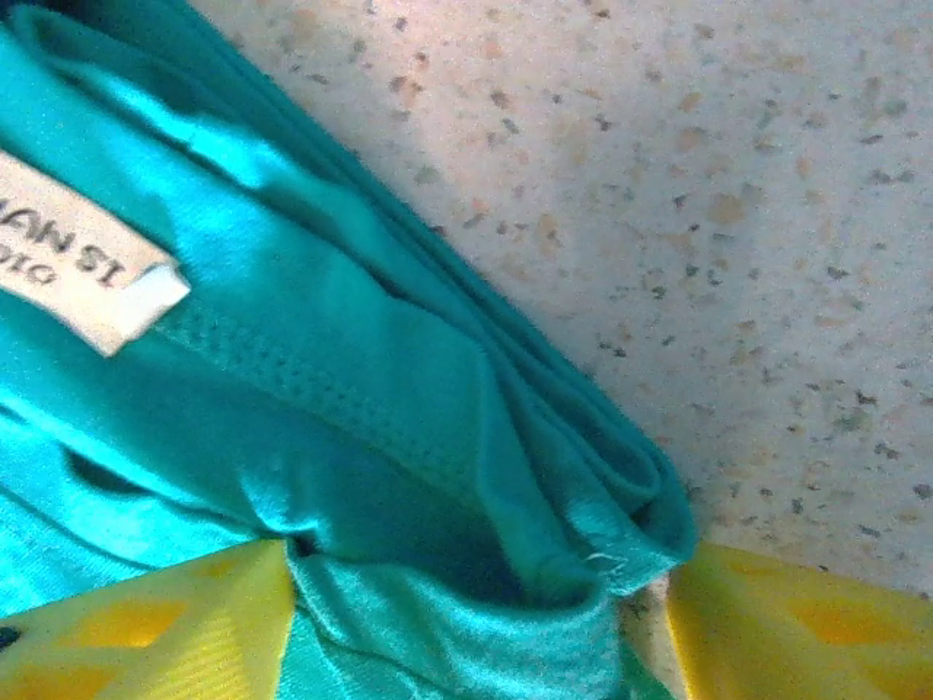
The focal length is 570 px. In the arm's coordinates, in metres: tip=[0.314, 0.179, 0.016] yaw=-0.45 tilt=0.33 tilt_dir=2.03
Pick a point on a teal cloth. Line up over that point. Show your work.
Teal cloth: at (341, 397)
Spot straight below the gripper: (477, 567)
Offset right in the image ≈ -0.018 m
Offset up in the image ≈ 0.030 m
Image right, in the arm's axes = (cos(yaw), sin(yaw)) = (cos(-0.45), sin(-0.45)) = (0.900, -0.435)
Image up, in the arm's axes = (-sin(yaw), cos(yaw)) = (0.435, 0.900)
Move = offset right * image right + offset up * image up = -0.018 * (0.900, -0.435) + 0.030 * (0.435, 0.900) = (-0.003, 0.035) m
Goal = tip + move = (0.314, 0.179) + (-0.003, 0.035) = (0.311, 0.214) m
Length of the move = sqrt((-0.003)^2 + 0.035^2) = 0.035 m
Lined up to begin with (within 0.02 m)? 0.035 >= 0.02, so no
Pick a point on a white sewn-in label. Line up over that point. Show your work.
White sewn-in label: at (73, 258)
Spot straight below the gripper: (477, 567)
Offset right in the image ≈ -0.055 m
Offset up in the image ≈ 0.050 m
Image right, in the arm's axes = (cos(yaw), sin(yaw)) = (cos(-0.45), sin(-0.45)) = (0.900, -0.435)
Image up, in the arm's axes = (-sin(yaw), cos(yaw)) = (0.435, 0.900)
Move = offset right * image right + offset up * image up = -0.055 * (0.900, -0.435) + 0.050 * (0.435, 0.900) = (-0.028, 0.069) m
Goal = tip + move = (0.314, 0.179) + (-0.028, 0.069) = (0.286, 0.248) m
Length of the move = sqrt((-0.028)^2 + 0.069^2) = 0.074 m
Lined up to begin with (within 0.02 m)? 0.074 >= 0.02, so no
